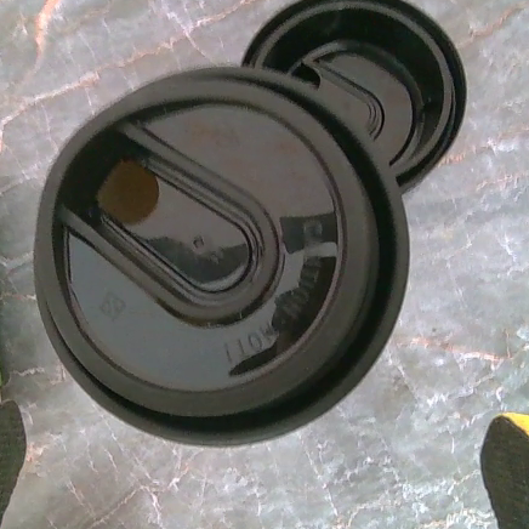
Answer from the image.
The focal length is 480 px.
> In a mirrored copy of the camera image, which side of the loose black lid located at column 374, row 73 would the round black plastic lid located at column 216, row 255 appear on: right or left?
right
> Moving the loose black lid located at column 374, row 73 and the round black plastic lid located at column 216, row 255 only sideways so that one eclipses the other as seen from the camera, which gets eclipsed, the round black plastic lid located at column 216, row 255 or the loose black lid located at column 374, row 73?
the loose black lid
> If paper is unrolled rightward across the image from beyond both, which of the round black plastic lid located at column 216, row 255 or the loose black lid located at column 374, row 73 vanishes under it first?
the round black plastic lid
